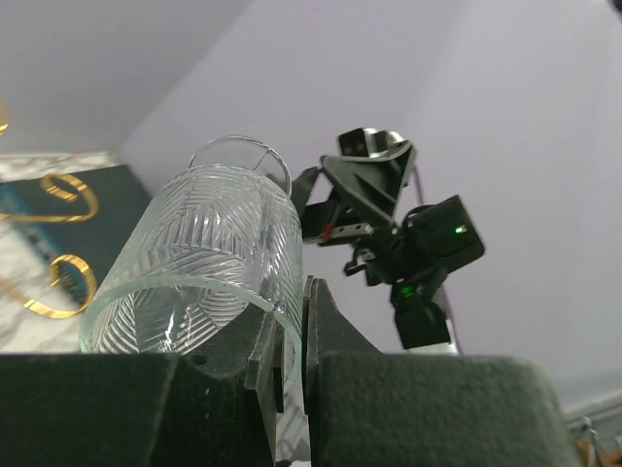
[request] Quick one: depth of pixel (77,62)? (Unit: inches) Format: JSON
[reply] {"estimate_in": 24.9}
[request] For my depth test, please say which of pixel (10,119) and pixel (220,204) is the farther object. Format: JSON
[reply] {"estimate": "pixel (10,119)"}
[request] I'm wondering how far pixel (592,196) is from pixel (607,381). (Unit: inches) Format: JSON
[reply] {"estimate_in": 13.9}
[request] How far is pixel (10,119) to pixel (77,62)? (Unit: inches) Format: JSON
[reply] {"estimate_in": 6.1}
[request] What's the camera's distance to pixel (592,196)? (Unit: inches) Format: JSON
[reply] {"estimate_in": 25.0}
